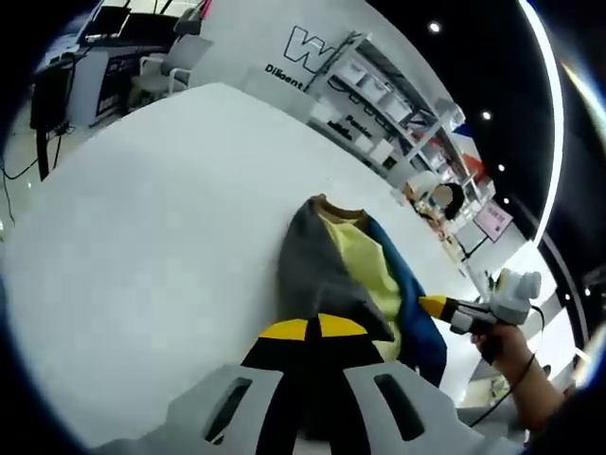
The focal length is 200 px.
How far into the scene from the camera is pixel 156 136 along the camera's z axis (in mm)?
226

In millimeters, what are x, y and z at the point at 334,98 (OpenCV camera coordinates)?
(358, -1694, 2241)

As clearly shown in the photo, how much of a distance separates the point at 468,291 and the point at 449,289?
1.791 ft

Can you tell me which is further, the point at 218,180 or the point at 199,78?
the point at 199,78

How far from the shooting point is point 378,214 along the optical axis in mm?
588

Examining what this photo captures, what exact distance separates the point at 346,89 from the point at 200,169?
266.7 cm

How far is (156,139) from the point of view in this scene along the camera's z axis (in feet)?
0.728

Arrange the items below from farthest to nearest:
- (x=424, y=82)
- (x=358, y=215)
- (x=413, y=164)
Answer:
(x=413, y=164), (x=424, y=82), (x=358, y=215)

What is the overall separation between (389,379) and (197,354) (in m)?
0.129

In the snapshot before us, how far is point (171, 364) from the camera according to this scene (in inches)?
3.53

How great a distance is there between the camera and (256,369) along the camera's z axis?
0.188ft

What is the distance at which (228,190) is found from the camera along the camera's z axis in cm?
25.3

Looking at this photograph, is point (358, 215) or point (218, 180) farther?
point (358, 215)

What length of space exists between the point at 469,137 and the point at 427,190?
3194 mm

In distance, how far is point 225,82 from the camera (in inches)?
71.26

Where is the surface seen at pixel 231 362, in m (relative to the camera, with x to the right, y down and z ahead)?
(-0.058, 0.103, 0.119)

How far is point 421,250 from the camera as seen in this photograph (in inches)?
26.07

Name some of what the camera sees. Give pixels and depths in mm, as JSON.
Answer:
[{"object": "white table", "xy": [151, 218], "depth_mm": 153}, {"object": "garment", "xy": [355, 270], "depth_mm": 258}]
